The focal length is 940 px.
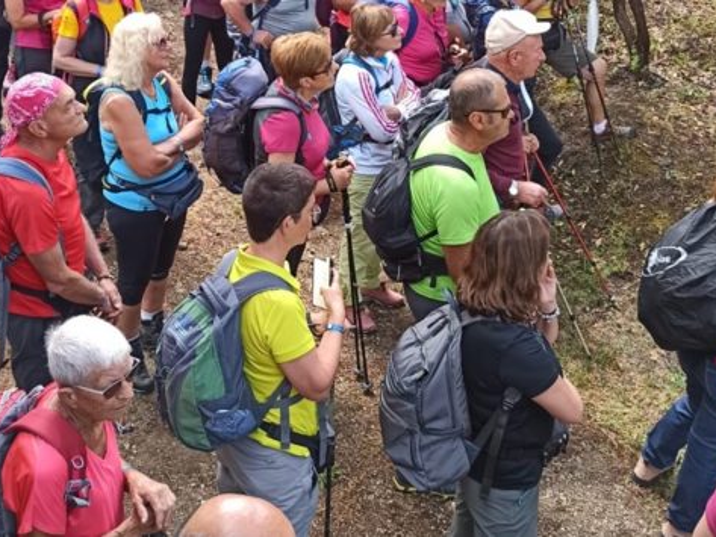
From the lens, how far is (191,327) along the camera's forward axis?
3.44 metres

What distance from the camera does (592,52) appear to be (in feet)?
26.5

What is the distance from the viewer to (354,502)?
195 inches

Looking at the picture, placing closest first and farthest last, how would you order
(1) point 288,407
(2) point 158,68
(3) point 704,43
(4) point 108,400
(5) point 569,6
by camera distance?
1. (4) point 108,400
2. (1) point 288,407
3. (2) point 158,68
4. (5) point 569,6
5. (3) point 704,43

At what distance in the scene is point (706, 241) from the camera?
408cm

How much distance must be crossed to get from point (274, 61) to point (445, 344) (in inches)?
80.0

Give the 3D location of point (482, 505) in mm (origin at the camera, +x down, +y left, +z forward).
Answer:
(954, -498, 3782)

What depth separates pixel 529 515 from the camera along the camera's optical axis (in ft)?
12.7

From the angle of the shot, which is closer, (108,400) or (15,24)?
(108,400)

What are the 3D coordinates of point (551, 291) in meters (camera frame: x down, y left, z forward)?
(0.09, -0.75, 3.67)

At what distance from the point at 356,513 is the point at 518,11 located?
9.48ft

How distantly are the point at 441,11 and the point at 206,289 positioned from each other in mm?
3960

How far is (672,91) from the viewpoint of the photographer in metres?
9.03

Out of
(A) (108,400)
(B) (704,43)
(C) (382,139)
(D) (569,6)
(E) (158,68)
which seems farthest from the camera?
(B) (704,43)

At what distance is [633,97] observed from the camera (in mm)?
8924

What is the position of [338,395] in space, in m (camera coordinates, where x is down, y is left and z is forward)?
(0.76, 0.12, 5.66)

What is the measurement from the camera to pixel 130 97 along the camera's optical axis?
4.68 meters

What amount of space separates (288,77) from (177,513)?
90.2 inches

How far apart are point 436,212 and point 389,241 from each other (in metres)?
0.38

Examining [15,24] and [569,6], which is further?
[569,6]

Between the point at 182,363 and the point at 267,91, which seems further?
the point at 267,91

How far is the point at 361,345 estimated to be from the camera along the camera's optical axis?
221 inches

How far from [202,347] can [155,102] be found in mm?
2008
